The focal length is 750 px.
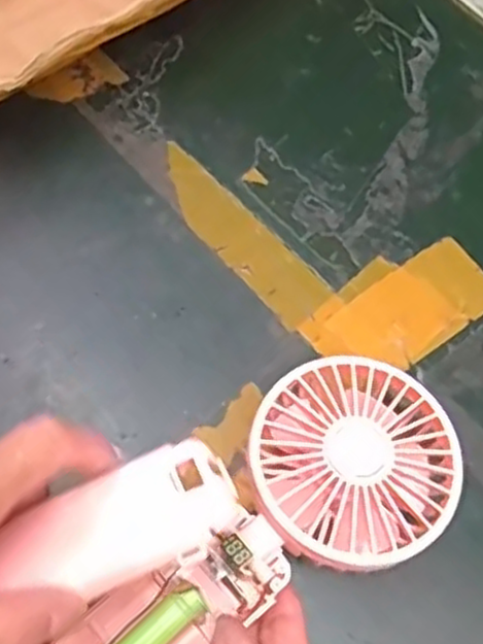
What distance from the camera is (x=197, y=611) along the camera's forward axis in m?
0.31

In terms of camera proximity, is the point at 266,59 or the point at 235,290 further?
the point at 266,59

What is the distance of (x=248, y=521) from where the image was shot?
0.32 metres

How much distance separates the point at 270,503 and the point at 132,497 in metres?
0.06

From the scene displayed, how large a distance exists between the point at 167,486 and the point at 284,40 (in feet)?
0.93

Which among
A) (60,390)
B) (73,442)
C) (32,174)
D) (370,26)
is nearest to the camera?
(73,442)

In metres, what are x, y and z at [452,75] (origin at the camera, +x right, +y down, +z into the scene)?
(0.124, -0.145, 0.440)

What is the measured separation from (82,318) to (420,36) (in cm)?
26.3

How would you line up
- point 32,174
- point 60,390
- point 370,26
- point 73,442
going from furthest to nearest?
point 370,26 → point 32,174 → point 60,390 → point 73,442

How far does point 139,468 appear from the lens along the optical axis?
0.964 ft

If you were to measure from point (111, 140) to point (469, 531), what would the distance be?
0.886ft

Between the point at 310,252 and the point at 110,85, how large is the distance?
0.15 metres

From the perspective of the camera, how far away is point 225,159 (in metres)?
0.41

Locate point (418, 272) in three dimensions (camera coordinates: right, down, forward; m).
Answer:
(0.093, -0.026, 0.398)

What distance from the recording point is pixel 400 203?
16.18 inches

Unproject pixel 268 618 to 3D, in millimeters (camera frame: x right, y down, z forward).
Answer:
(11, 118, 307)

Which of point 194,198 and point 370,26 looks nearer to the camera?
point 194,198

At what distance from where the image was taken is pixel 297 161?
41.7 cm

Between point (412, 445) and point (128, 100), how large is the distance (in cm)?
24.4

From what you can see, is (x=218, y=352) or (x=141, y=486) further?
(x=218, y=352)

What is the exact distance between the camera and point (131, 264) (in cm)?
38.6

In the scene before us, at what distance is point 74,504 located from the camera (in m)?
0.29

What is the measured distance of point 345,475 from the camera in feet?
1.02
